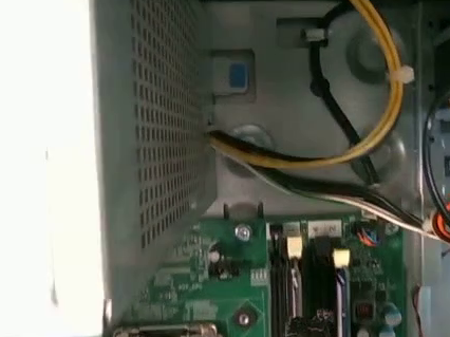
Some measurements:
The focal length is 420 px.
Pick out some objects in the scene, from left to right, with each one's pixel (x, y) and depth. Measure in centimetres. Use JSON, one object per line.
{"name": "black cable", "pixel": [221, 135], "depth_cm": 18.9}
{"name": "black cable", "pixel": [301, 184], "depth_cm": 20.0}
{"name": "black cable", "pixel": [320, 87], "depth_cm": 21.1}

